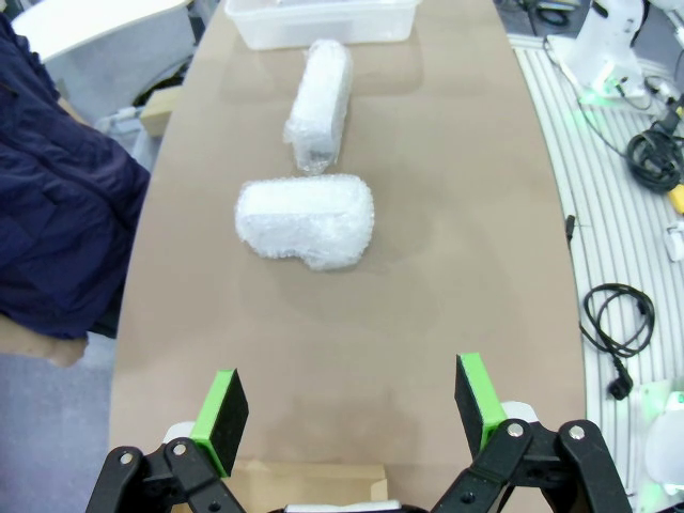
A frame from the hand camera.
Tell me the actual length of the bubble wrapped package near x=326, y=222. 0.151 m
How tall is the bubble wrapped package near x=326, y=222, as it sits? 0.085 m
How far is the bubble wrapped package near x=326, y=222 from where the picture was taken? 0.400 m
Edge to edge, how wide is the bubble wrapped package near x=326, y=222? 0.095 m
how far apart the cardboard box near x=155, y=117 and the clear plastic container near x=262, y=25 1.203 m
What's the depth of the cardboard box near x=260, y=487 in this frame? 0.382 m
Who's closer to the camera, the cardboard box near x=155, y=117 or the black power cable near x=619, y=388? the black power cable
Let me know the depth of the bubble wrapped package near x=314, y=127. 0.456 m
